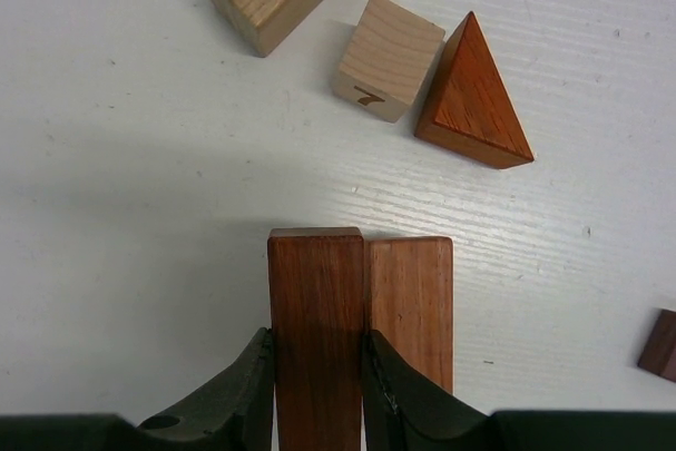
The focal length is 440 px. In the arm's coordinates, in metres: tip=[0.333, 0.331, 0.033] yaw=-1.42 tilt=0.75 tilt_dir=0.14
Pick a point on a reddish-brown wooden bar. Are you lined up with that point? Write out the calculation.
Reddish-brown wooden bar: at (317, 368)
Spot straight below the gripper: (319, 339)
Error right in the picture ≈ 0.000 m
Error up in the picture ≈ -0.007 m
Picture right, in the arm's axes = (cos(yaw), sin(yaw)) = (cos(-1.42), sin(-1.42)) = (0.150, -0.989)
Picture up, in the arm's axes = (-sin(yaw), cos(yaw)) = (0.989, 0.150)
Move = error right × picture right + error up × picture up = 0.000 × (0.150, -0.989) + (-0.007) × (0.989, 0.150) = (-0.007, -0.001) m
Goal = tip + move = (0.333, 0.331) + (-0.007, -0.001) = (0.326, 0.330) m
Distance to move = √((-0.007)² + (-0.001)²) = 0.007 m
Lined up (within 0.02 m)? 0.007 < 0.02, so yes
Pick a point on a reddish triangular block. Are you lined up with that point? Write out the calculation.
Reddish triangular block: at (470, 95)
Spot straight below the gripper: (319, 339)
Error right in the picture ≈ 0.055 m
Error up in the picture ≈ 0.085 m
Picture right, in the arm's axes = (cos(yaw), sin(yaw)) = (cos(-1.42), sin(-1.42)) = (0.150, -0.989)
Picture up, in the arm's axes = (-sin(yaw), cos(yaw)) = (0.989, 0.150)
Move = error right × picture right + error up × picture up = 0.055 × (0.150, -0.989) + 0.085 × (0.989, 0.150) = (0.092, -0.042) m
Goal = tip + move = (0.333, 0.331) + (0.092, -0.042) = (0.425, 0.289) m
Distance to move = √(0.092² + (-0.042)²) = 0.101 m
Lined up (within 0.02 m)? 0.101 ≥ 0.02, so no
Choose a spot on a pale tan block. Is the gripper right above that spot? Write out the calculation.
Pale tan block: at (262, 17)
Spot straight below the gripper: (319, 339)
Error right in the picture ≈ -0.018 m
Error up in the picture ≈ 0.111 m
Picture right, in the arm's axes = (cos(yaw), sin(yaw)) = (cos(-1.42), sin(-1.42)) = (0.150, -0.989)
Picture up, in the arm's axes = (-sin(yaw), cos(yaw)) = (0.989, 0.150)
Move = error right × picture right + error up × picture up = -0.018 × (0.150, -0.989) + 0.111 × (0.989, 0.150) = (0.107, 0.034) m
Goal = tip + move = (0.333, 0.331) + (0.107, 0.034) = (0.440, 0.365) m
Distance to move = √(0.107² + 0.034²) = 0.112 m
Lined up (within 0.02 m)? 0.112 ≥ 0.02, so no
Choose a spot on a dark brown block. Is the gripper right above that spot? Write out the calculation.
Dark brown block: at (660, 345)
Spot straight below the gripper: (319, 339)
Error right in the picture ≈ 0.153 m
Error up in the picture ≈ -0.016 m
Picture right, in the arm's axes = (cos(yaw), sin(yaw)) = (cos(-1.42), sin(-1.42)) = (0.150, -0.989)
Picture up, in the arm's axes = (-sin(yaw), cos(yaw)) = (0.989, 0.150)
Move = error right × picture right + error up × picture up = 0.153 × (0.150, -0.989) + (-0.016) × (0.989, 0.150) = (0.007, -0.154) m
Goal = tip + move = (0.333, 0.331) + (0.007, -0.154) = (0.340, 0.177) m
Distance to move = √(0.007² + (-0.154)²) = 0.154 m
Lined up (within 0.02 m)? 0.154 ≥ 0.02, so no
